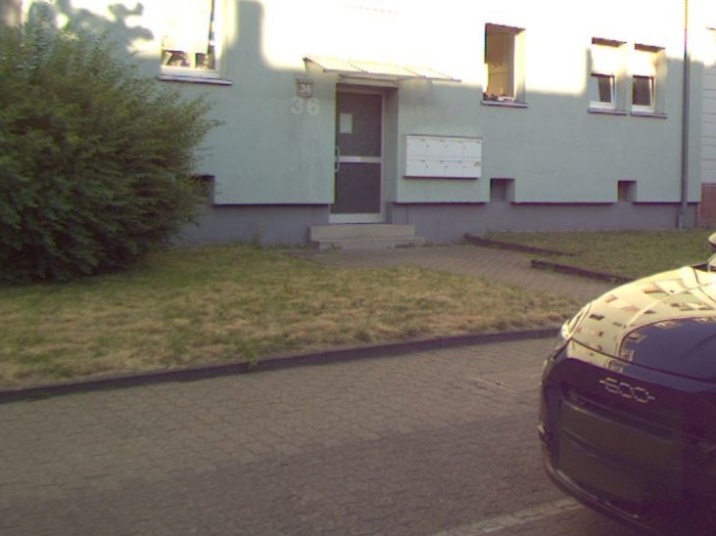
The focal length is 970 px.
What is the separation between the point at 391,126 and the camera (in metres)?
16.1

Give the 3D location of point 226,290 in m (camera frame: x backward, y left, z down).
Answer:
(-9.78, 1.20, 0.19)

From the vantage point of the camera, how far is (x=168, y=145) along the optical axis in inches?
453

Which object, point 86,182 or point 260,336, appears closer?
point 260,336

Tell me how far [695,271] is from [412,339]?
151 inches

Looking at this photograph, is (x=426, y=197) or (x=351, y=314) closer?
(x=351, y=314)

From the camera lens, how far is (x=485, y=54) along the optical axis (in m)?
16.5

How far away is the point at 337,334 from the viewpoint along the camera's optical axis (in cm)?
777

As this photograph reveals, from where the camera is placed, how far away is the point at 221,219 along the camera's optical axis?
48.5 feet

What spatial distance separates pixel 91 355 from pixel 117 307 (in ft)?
5.62

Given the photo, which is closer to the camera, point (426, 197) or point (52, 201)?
point (52, 201)

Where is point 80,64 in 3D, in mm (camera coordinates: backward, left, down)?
(-10992, 2857, -2105)

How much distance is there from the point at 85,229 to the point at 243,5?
17.5 feet

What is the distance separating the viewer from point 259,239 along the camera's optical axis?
49.1 feet

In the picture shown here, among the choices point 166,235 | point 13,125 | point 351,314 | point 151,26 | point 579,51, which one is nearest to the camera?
point 351,314

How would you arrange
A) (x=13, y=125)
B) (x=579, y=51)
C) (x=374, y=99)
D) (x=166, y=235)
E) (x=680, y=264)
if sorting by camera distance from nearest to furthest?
(x=680, y=264)
(x=13, y=125)
(x=166, y=235)
(x=374, y=99)
(x=579, y=51)

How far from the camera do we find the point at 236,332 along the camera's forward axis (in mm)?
7796

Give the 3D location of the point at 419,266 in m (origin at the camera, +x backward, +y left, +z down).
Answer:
(-11.65, -0.75, -0.02)

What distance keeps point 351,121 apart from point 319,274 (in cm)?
565

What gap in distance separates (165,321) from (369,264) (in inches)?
170

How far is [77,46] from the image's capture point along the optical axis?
442 inches

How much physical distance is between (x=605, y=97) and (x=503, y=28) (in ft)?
7.90

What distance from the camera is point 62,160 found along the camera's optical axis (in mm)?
10521
